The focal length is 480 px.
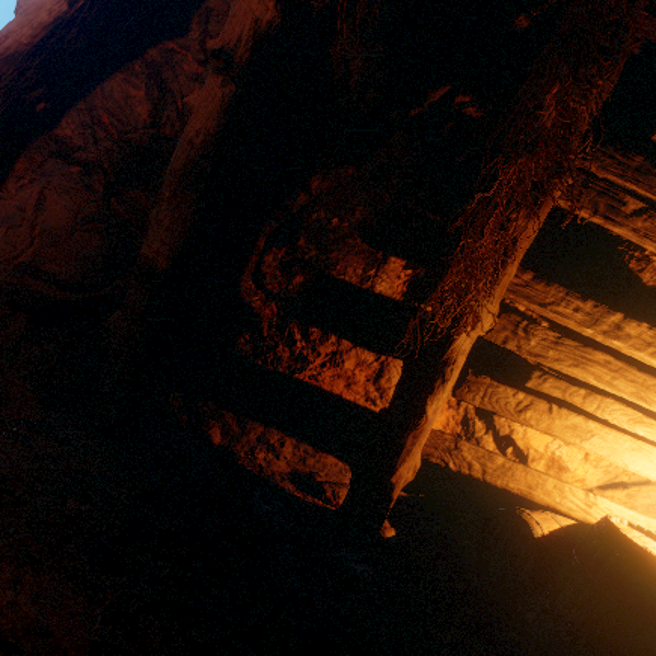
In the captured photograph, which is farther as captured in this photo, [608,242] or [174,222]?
[608,242]

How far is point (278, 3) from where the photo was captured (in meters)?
2.84

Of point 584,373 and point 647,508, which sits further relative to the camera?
point 647,508

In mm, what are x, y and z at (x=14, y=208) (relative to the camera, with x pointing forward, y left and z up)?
(3203, 2152, 809)

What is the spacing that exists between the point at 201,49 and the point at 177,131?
55 cm

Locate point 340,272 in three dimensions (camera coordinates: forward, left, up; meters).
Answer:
(3.76, -0.08, 0.42)

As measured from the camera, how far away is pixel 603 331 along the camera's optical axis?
3.64 m

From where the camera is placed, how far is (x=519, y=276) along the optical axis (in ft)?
11.5

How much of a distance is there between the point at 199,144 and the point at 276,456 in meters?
2.50

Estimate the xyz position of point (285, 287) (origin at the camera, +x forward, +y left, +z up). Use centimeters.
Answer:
(375, 34, 31)

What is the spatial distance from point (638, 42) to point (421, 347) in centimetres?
243

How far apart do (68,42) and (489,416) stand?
4143 mm

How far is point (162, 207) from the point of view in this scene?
9.95 feet

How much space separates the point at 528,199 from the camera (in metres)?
2.88

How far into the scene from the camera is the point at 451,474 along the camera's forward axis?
4.48m

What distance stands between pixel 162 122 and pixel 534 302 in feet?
9.38

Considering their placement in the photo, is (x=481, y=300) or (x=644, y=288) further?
(x=644, y=288)

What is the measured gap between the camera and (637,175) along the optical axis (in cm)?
345

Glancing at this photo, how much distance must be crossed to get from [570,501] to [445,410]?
1172mm

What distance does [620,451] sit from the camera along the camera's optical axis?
3.87m

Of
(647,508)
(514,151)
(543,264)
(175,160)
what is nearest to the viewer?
(514,151)

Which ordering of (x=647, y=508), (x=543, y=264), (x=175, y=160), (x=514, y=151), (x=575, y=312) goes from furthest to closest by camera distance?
(x=647, y=508), (x=543, y=264), (x=575, y=312), (x=175, y=160), (x=514, y=151)

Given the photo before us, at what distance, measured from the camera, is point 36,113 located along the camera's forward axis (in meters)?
3.08
